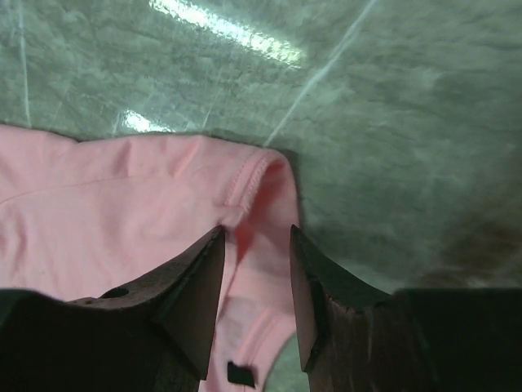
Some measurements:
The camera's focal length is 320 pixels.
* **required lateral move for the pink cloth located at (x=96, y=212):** left
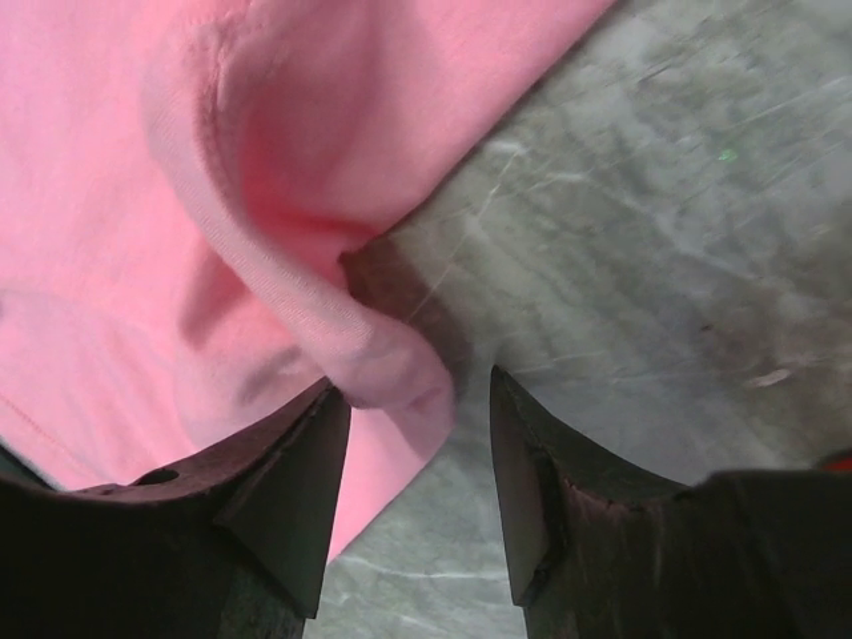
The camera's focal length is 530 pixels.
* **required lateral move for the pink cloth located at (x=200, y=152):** left
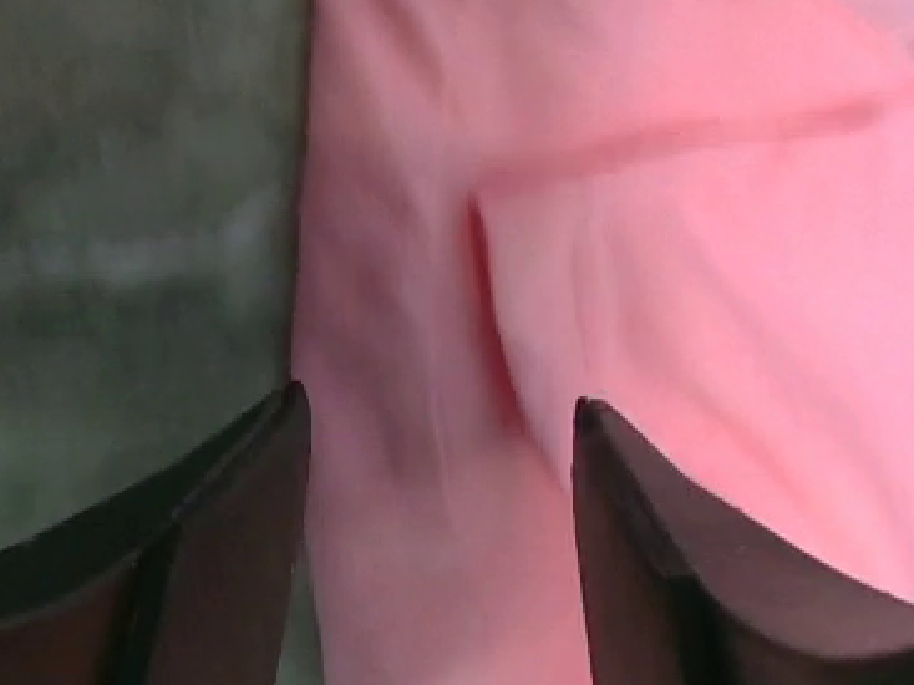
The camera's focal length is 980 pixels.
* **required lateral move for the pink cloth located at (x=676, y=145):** right
